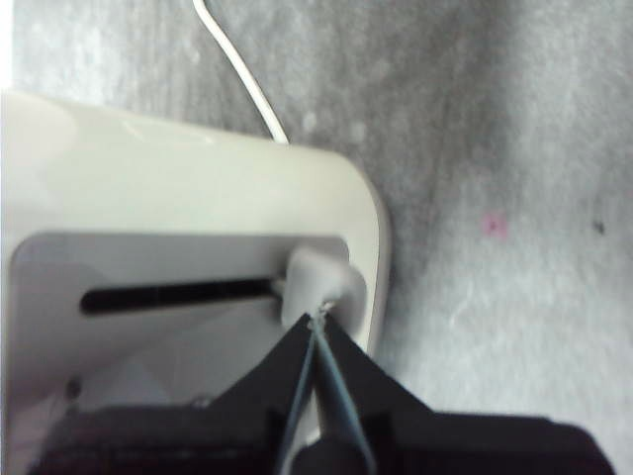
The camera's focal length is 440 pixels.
> how far the grey button at (315, 280) from the point at (325, 289)
In centimetres, please.
0.5
> Is the grey button at (315, 280) more distant from the camera than 30 cm? (Y/N)
N
> So how far away from us is the point at (458, 344) in this picture? In centimetres, please.
19.1
